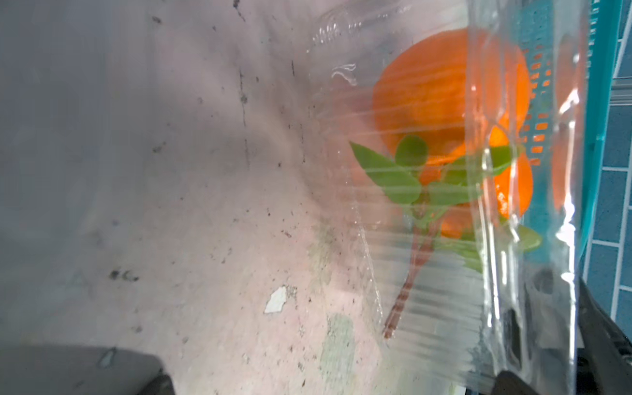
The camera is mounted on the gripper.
Which of pixel x=329, y=136 and pixel x=76, y=53 is at the greater distance from the camera?
Pixel x=329, y=136.
Which of pixel x=275, y=370 and pixel x=483, y=377 is at the greater distance from the camera?
Pixel x=483, y=377.
Which of pixel x=356, y=228 and pixel x=14, y=31 is at the greater distance from the camera?
Pixel x=356, y=228.
